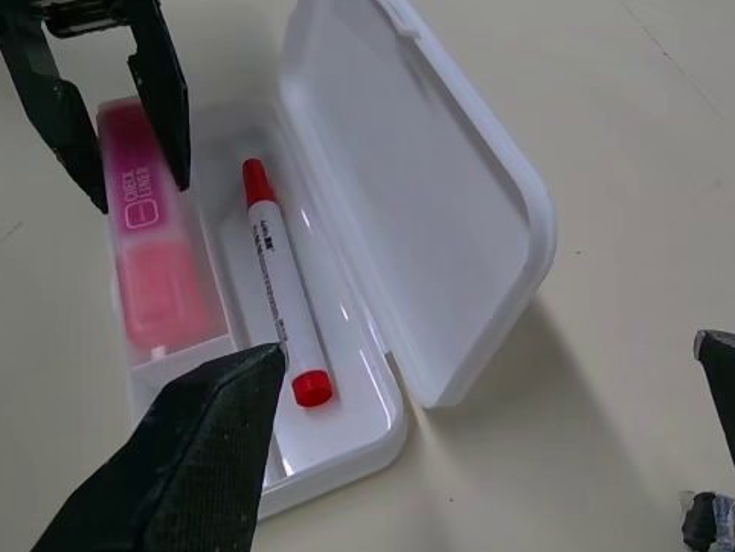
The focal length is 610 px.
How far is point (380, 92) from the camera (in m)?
0.213
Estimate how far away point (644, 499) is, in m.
0.196
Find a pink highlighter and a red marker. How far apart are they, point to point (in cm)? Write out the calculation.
Pink highlighter: at (163, 308), depth ~ 21.0 cm
Red marker: at (282, 282), depth ~ 22.8 cm
Offset across the image ~ 3.8 cm
Depth offset = 22.8 - 21.0 = 1.8 cm
Total distance = sqrt(offset across the image**2 + depth offset**2) = sqrt(3.8**2 + 1.8**2) = 4.2 cm
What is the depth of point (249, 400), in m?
0.086
